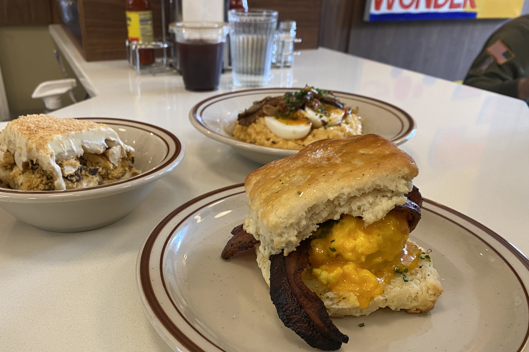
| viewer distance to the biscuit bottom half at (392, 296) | 31.0 centimetres |
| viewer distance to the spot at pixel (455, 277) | 33.8 centimetres |
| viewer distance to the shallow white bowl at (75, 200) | 34.2 centimetres |
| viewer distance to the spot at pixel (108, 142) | 40.2 centimetres |
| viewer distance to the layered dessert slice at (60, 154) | 37.0 centimetres |
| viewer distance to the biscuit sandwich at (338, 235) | 32.1 centimetres |
